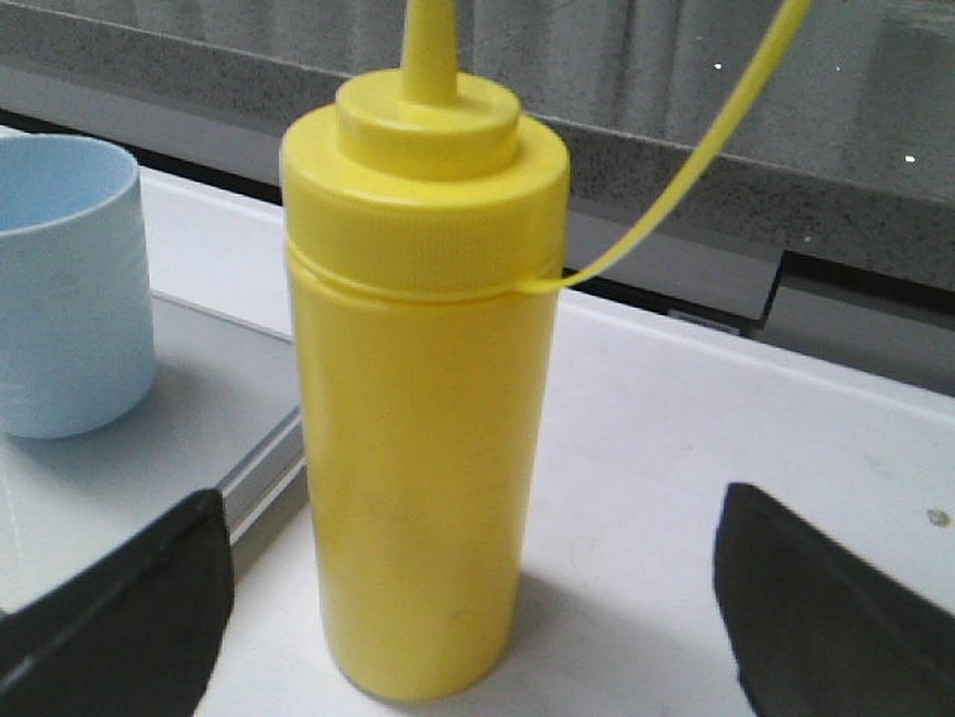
Query: Could you work out the 3D offset from the gripper's fingertips to the cup? Three numbers please, in centimeters, along the camera axes: x right, y up, z forward.
Result: [-12.7, 2.7, 11.7]
Query: Could you estimate the x, y, z coordinates of the bottle relative to the camera? I'd like them in centimeters, and the axes are x right, y up, z forward.
Result: [-0.9, 2.8, 13.5]
